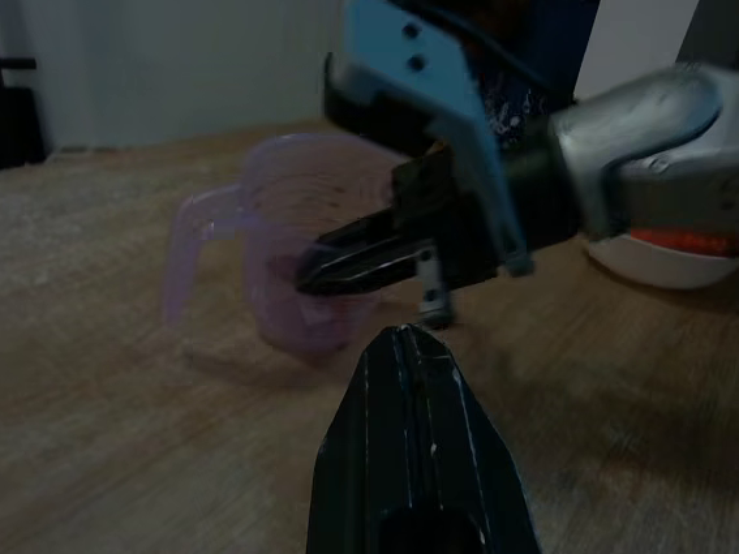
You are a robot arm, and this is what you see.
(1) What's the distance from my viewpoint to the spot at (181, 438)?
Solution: 10.1 inches
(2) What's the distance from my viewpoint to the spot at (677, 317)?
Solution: 16.7 inches
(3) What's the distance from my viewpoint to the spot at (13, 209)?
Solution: 17.6 inches
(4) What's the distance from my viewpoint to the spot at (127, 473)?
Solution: 9.3 inches
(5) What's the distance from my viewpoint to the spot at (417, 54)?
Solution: 7.0 inches
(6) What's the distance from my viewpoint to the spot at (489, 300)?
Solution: 16.2 inches
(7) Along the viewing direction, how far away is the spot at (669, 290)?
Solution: 18.3 inches
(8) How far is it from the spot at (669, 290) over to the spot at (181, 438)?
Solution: 16.5 inches
